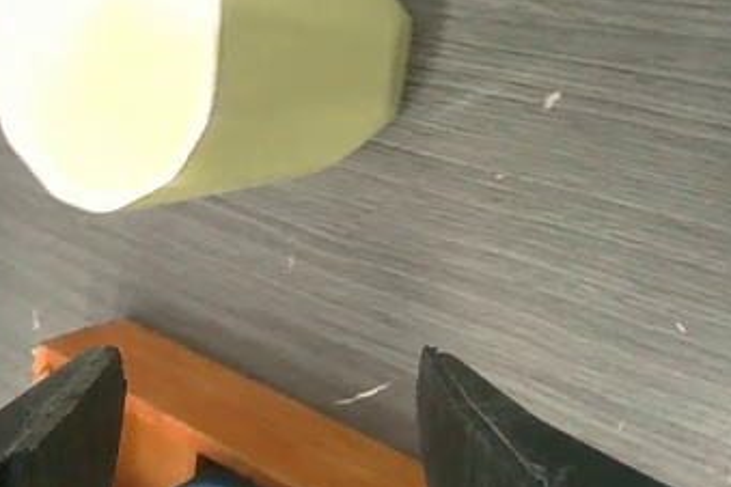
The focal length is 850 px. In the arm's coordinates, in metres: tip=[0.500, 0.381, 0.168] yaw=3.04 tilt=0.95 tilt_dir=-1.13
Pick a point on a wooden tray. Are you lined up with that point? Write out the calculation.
Wooden tray: pixel (192, 410)
Spot straight below the gripper: (541, 287)
Gap right in the picture: about -0.117 m
Gap up in the picture: about -0.050 m
Picture right, in the arm's axes = (cos(yaw), sin(yaw)) = (cos(3.04), sin(3.04)) = (-0.995, 0.101)
Picture up, in the arm's axes = (-sin(yaw), cos(yaw)) = (-0.101, -0.995)
Move = gap right * picture right + gap up * picture up = -0.117 * (-0.995, 0.101) + (-0.050) * (-0.101, -0.995) = (0.121, 0.038) m
Target = tip + move = (0.500, 0.381) + (0.121, 0.038) = (0.621, 0.419) m
Length of the move = sqrt(0.121^2 + 0.038^2) = 0.127 m
Lined up (within 0.02 m)? 0.127 >= 0.02, so no
